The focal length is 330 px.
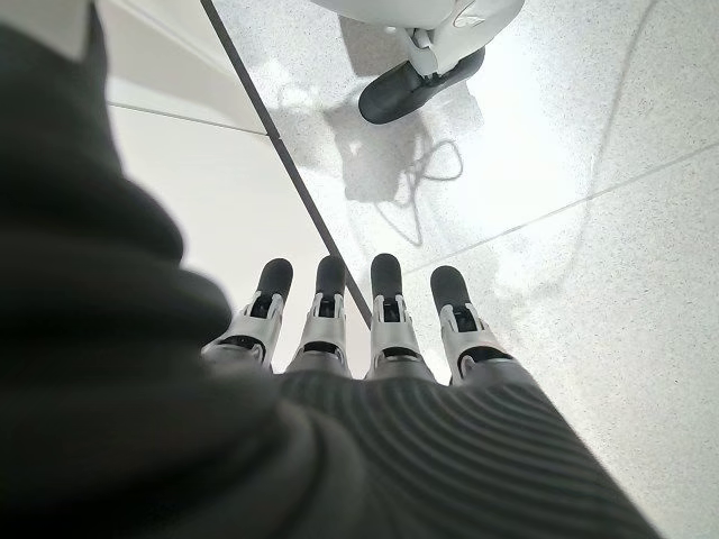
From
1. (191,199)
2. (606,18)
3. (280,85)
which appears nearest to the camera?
(191,199)

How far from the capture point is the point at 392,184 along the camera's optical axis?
0.547 meters

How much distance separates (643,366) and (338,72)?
647mm

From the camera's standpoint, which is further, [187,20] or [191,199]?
[187,20]

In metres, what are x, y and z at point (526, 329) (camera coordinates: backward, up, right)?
(-0.541, -0.092, 0.316)

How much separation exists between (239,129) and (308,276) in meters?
0.208

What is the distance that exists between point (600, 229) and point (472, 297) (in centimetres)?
19.7

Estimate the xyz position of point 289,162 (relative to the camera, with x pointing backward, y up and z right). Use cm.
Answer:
(-54.3, 17.8, -6.6)

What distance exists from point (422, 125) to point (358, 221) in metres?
0.177

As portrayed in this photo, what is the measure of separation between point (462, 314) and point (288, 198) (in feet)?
1.285

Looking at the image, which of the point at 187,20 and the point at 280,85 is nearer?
the point at 187,20

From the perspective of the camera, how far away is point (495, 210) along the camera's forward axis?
1.678ft

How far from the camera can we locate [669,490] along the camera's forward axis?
526 millimetres

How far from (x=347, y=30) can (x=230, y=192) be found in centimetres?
34.6

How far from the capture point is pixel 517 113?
0.473 metres

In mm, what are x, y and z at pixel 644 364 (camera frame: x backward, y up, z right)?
(-499, -138, 472)

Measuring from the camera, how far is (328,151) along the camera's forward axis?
56.3 cm

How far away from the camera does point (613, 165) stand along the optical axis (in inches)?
17.79

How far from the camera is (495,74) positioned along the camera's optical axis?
0.468m

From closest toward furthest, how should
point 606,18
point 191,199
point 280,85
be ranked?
1. point 191,199
2. point 606,18
3. point 280,85

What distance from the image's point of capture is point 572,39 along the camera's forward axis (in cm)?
43.2

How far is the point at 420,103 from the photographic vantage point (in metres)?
0.499

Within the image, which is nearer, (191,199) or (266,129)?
(191,199)
